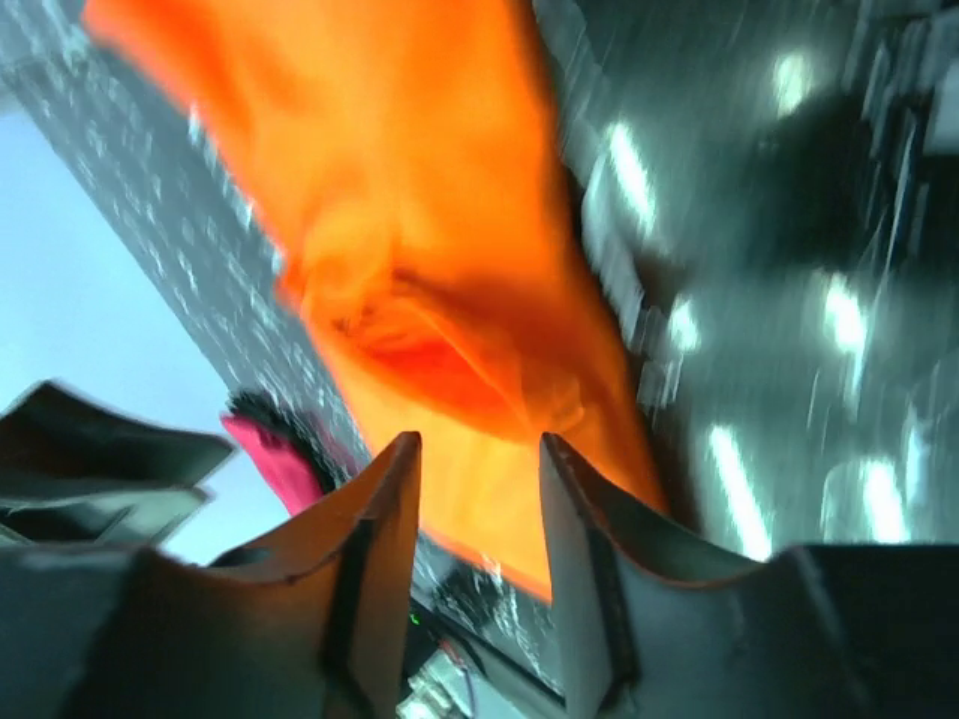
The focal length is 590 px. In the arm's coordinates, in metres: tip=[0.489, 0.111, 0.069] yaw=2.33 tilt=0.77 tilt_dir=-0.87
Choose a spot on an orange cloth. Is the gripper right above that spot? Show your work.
Orange cloth: pixel (384, 128)
Going straight down, the gripper lands at: (598, 339)
Error right in the picture ≈ -0.077 m
Error up in the picture ≈ 0.043 m
Picture right, in the arm's axes = (cos(yaw), sin(yaw)) = (cos(2.33), sin(2.33)) = (-0.688, 0.725)
Picture up, in the arm's axes = (-sin(yaw), cos(yaw)) = (-0.725, -0.688)
Move = error right · picture right + error up · picture up = -0.077 · (-0.688, 0.725) + 0.043 · (-0.725, -0.688) = (0.022, -0.085) m
Goal = tip + move = (0.489, 0.111) + (0.022, -0.085) = (0.511, 0.026) m
Length of the move = √(0.022² + (-0.085)²) = 0.088 m
Lined up (within 0.02 m)? 0.088 ≥ 0.02, so no
